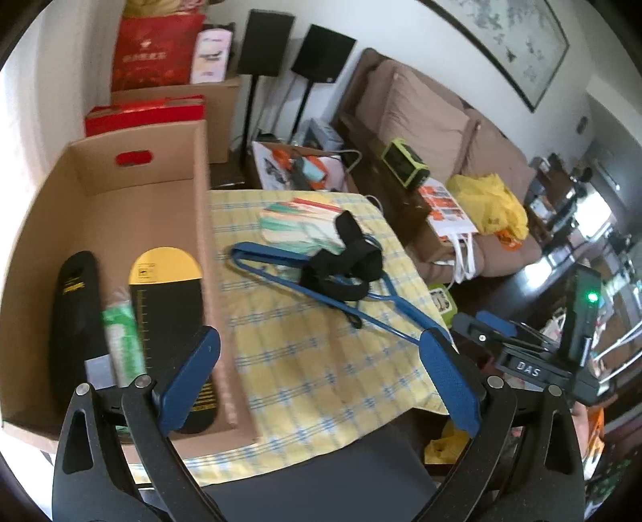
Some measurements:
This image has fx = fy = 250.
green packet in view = Yes
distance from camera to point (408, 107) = 81 centimetres
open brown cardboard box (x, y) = (201, 192)
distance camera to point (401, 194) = 64 centimetres
